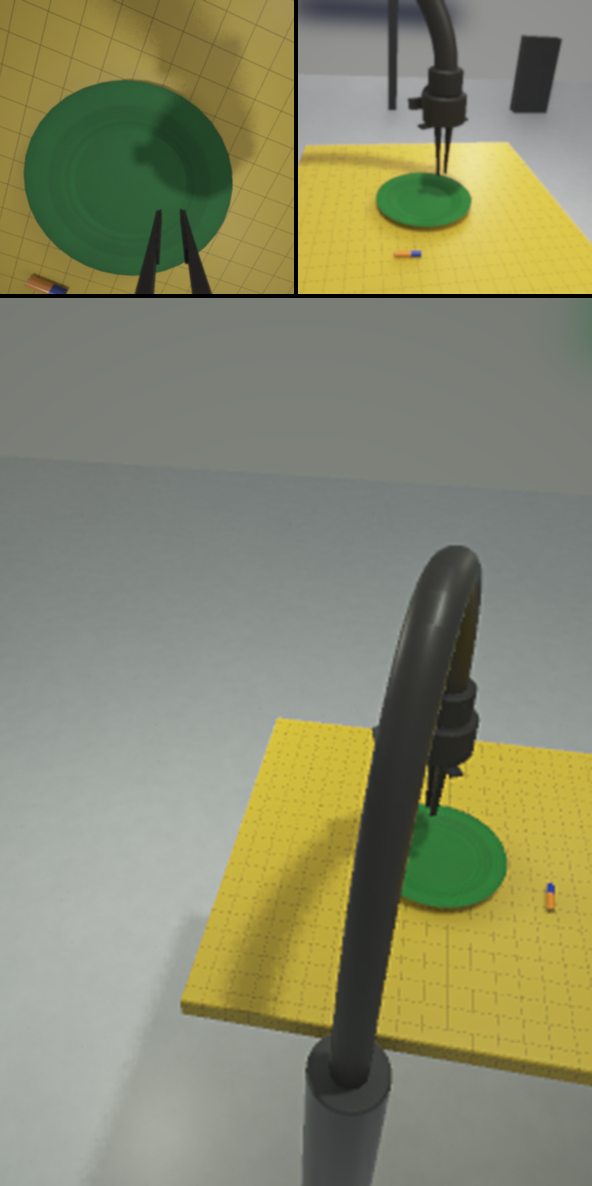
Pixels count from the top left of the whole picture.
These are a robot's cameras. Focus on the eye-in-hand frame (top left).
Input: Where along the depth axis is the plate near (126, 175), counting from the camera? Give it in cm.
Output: 18.1 cm
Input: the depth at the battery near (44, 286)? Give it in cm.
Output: 21.4 cm
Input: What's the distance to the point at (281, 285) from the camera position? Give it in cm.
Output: 19.5 cm
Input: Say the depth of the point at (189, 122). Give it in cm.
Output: 15.6 cm
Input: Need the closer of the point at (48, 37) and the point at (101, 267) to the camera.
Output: the point at (48, 37)
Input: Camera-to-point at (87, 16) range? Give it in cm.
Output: 15.9 cm
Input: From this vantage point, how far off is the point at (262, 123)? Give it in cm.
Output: 16.1 cm
